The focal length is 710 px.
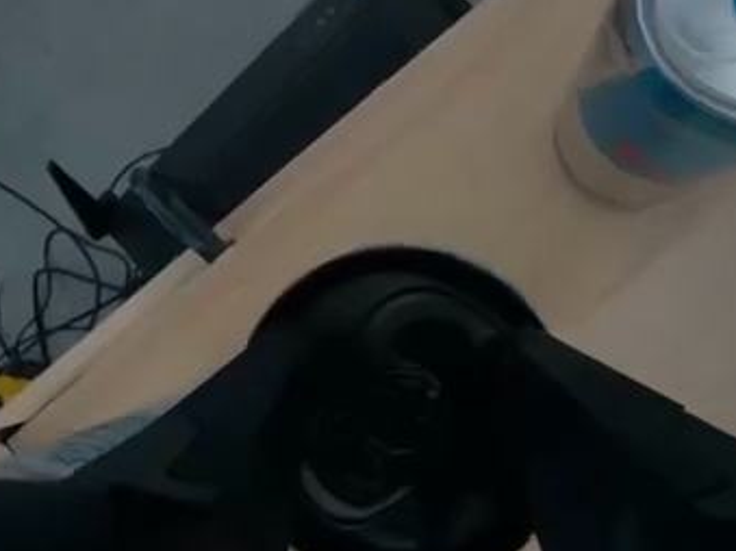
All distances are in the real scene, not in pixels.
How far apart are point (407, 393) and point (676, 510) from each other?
0.048 metres

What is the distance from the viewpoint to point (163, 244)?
763 mm

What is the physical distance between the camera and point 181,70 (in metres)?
1.271

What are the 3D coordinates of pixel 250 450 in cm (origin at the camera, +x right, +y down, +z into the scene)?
(-1.1, 1.7, 6.7)

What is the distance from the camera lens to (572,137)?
22.0 cm

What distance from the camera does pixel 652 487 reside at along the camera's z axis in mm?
65

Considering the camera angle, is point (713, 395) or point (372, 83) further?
point (372, 83)

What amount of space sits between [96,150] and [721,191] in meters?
1.235

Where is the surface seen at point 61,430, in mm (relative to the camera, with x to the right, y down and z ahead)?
(-123, 62, 282)

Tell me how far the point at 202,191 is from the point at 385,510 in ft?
2.295

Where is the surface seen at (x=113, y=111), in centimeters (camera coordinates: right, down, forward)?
(-47.4, -30.6, 128.7)

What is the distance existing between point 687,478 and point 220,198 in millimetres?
733

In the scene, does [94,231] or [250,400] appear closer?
[250,400]

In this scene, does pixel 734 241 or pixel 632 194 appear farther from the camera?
pixel 734 241

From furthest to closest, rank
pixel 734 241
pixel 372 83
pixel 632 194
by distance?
1. pixel 372 83
2. pixel 734 241
3. pixel 632 194

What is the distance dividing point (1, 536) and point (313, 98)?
74.7cm

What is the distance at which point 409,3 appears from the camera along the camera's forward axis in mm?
740

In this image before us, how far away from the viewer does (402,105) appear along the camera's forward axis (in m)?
0.265

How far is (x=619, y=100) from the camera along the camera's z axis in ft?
0.511

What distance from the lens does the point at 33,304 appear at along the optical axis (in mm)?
1305

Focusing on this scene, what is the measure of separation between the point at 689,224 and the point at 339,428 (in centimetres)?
19.4

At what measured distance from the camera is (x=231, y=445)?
6.7cm

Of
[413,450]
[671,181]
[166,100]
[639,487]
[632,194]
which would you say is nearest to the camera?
[639,487]
